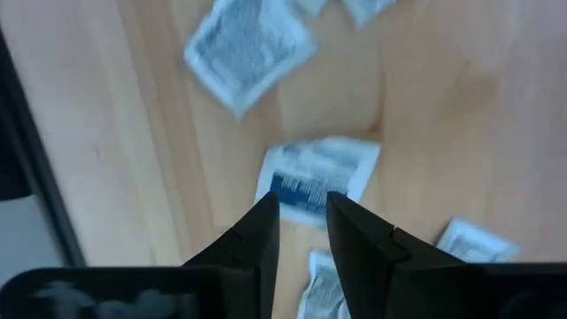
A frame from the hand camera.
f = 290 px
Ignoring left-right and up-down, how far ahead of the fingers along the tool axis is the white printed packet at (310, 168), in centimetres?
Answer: 2.5 centimetres.
